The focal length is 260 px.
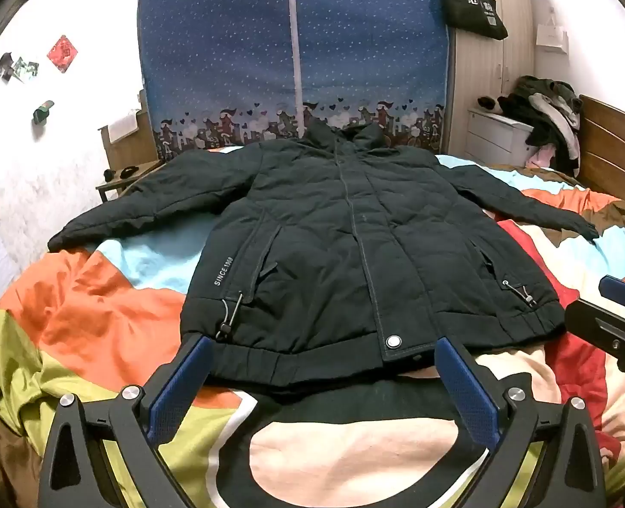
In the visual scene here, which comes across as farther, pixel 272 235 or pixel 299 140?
pixel 299 140

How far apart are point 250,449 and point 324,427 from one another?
2.77 inches

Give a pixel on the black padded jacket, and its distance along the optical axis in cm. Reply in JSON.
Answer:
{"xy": [355, 246], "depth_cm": 36.4}

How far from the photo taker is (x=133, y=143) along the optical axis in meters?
1.178

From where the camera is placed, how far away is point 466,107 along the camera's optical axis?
113.4 cm

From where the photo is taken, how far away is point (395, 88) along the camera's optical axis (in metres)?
1.036

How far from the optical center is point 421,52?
92.9 centimetres

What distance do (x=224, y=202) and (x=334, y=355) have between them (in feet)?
1.170

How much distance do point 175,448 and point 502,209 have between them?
673 millimetres

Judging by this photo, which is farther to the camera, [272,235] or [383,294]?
[272,235]

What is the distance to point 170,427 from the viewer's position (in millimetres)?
66

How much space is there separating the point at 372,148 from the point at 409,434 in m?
0.659

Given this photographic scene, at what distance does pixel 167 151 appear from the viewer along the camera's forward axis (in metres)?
1.152

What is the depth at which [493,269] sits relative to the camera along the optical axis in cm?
31.1

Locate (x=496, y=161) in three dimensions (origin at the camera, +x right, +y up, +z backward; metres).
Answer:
(0.918, 0.470, -1.023)

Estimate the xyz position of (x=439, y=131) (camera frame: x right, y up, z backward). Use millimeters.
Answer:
(693, 686, -1225)

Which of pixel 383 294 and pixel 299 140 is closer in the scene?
pixel 383 294

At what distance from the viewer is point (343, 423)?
0.189 meters
